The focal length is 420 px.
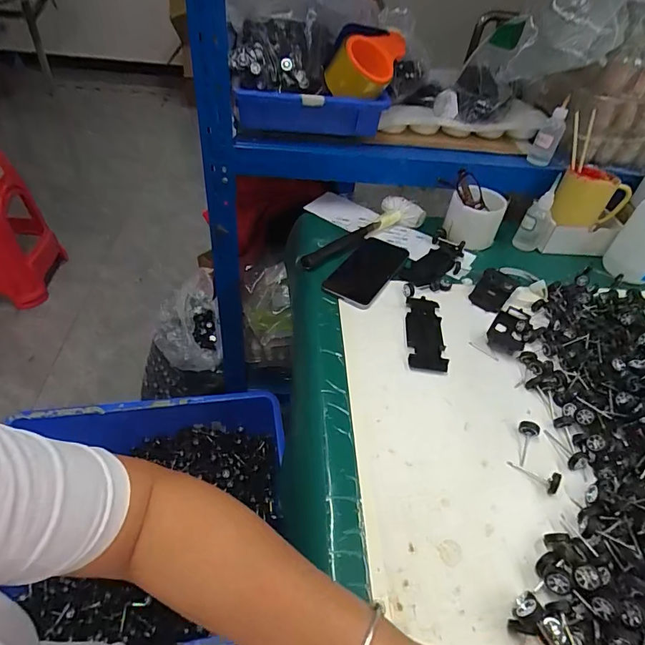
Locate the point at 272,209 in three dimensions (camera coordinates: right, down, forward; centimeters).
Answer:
(-10.3, -23.5, 87.0)

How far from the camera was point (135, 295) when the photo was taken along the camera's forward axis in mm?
1676

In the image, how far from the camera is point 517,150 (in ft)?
2.464

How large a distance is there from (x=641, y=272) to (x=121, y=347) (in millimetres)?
1479

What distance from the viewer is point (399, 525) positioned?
369 millimetres

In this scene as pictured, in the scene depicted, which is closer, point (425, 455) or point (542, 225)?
point (425, 455)

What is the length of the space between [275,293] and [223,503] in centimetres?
61.8

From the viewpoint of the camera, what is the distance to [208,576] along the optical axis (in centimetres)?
27.0

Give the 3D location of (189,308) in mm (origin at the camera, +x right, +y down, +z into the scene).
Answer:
(-414, -43, 1302)

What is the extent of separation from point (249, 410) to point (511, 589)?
731 millimetres

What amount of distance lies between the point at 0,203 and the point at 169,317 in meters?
0.846

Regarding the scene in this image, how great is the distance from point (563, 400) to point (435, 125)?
0.537 m

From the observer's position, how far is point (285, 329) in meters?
0.955

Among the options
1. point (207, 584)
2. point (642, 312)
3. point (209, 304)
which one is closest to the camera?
point (207, 584)

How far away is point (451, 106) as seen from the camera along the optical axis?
0.742 meters

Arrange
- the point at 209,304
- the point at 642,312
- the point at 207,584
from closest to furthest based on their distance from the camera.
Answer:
the point at 207,584 < the point at 642,312 < the point at 209,304

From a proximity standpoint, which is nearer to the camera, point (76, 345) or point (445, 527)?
point (445, 527)

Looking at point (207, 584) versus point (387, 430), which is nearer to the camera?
point (207, 584)

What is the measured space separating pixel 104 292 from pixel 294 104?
136.8 cm

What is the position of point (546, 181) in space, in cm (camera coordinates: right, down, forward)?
(39.9, -25.1, 74.6)

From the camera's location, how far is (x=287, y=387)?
1.093 meters

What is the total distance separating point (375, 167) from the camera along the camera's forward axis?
0.717 metres

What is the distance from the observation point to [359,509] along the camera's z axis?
0.378 metres
